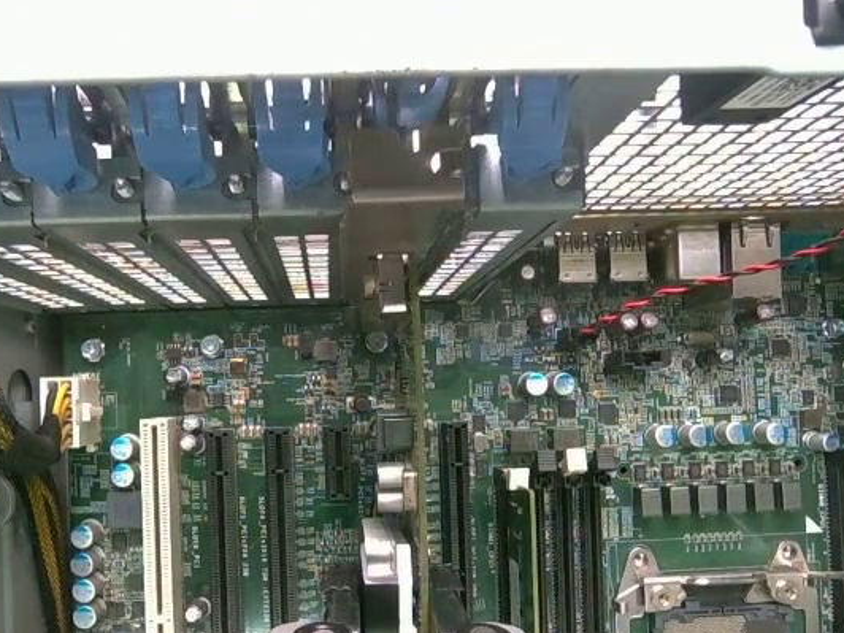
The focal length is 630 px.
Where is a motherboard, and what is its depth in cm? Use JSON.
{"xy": [629, 462], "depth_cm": 22.5}
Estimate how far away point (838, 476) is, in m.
0.22
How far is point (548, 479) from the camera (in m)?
0.21
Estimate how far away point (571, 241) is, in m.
0.21
